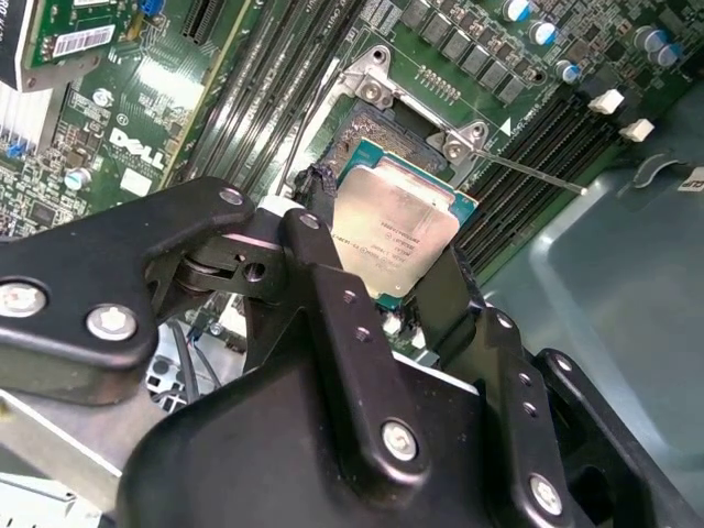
<question>What's the camera depth reading for the spot at pixel column 315, row 303?</question>
<answer>3.4 inches</answer>
<question>Which is closest to the camera between the spot at pixel column 238, row 130 and the cpu @ column 397, row 223?</question>
<answer>The cpu @ column 397, row 223</answer>
<question>Is the spot at pixel column 88, row 207 more distant from the camera than 15 inches?</question>
<answer>Nope</answer>
